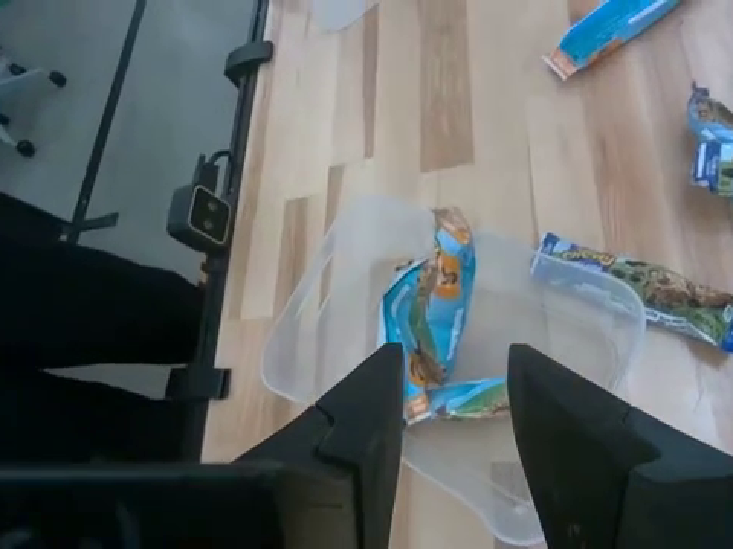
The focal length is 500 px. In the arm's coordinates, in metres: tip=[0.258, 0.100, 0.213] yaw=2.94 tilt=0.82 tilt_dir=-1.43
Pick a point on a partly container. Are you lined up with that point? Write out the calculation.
Partly container: at (582, 322)
Spot straight below the gripper: (551, 444)
Offset right in the image ~ 0.028 m
Offset up in the image ~ 0.075 m
Image right, in the arm's axes = (cos(yaw), sin(yaw)) = (cos(2.94), sin(2.94)) = (-0.980, 0.200)
Image up, in the arm's axes = (-sin(yaw), cos(yaw)) = (-0.200, -0.980)
Move = offset right * image right + offset up * image up = 0.028 * (-0.980, 0.200) + 0.075 * (-0.200, -0.980) = (-0.042, -0.068) m
Goal = tip + move = (0.258, 0.100) + (-0.042, -0.068) = (0.216, 0.032) m
Distance to move = sqrt((-0.042)**2 + (-0.068)**2) = 0.080 m
Lined up (within 0.02 m)? 0.080 >= 0.02, so no
